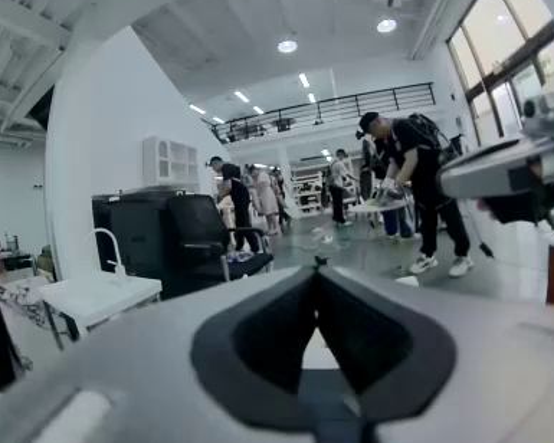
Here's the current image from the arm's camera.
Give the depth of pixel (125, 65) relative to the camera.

2.28 meters

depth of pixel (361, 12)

3.87 meters

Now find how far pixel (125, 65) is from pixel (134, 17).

1.70 meters

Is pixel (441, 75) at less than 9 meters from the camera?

yes

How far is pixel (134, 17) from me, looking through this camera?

1.07 meters

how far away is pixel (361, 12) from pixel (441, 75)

3.05 meters

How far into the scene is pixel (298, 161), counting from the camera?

6.29 meters

